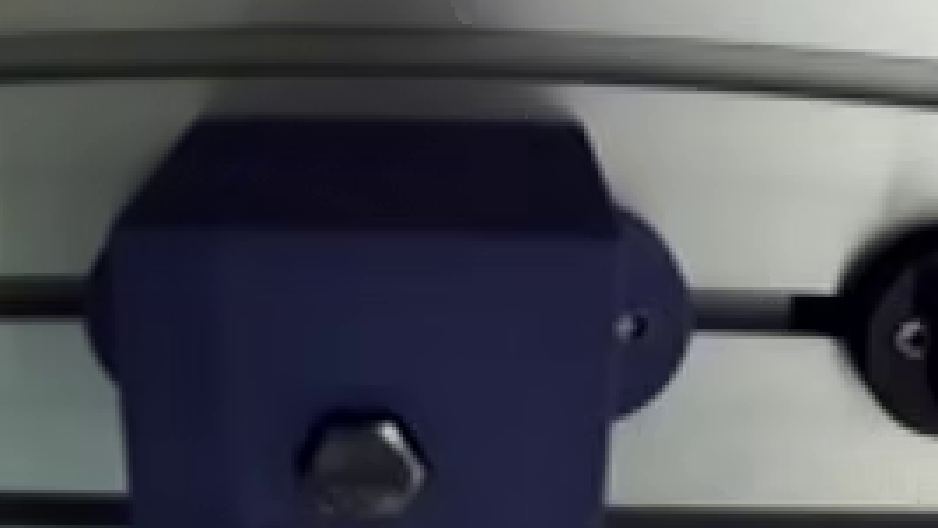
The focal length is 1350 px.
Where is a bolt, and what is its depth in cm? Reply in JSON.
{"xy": [362, 466], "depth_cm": 20.2}
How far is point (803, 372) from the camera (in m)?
0.277
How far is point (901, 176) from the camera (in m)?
0.257
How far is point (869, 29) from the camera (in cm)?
24.3
